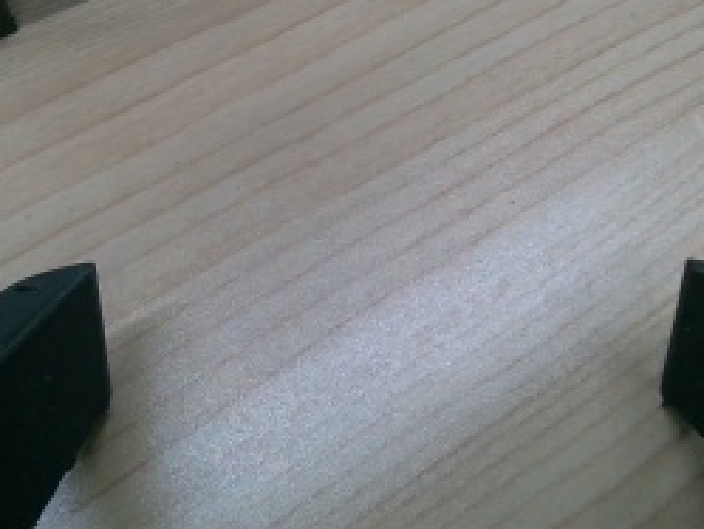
- From the camera's viewpoint, is the surface at (x=603, y=431) closer in than the surface at (x=15, y=349)?
= No
- In this picture, how far from the camera is the surface at (x=462, y=386) in centimetres?
= 10.8
- What is the depth value of the surface at (x=255, y=171) in centimetres?
= 12.8
- Next, the distance between the surface at (x=484, y=343) and the surface at (x=255, y=171). In centimetres, please.
= 5.8
- What is the distance between the camera and the surface at (x=156, y=49) in centimetres?
= 14.3
- distance from the surface at (x=462, y=386) to the surface at (x=15, y=349) in centimetres?
= 7.2
- how far away is the surface at (x=15, y=199) from the camera in this shot
In centimetres, please.
= 12.2
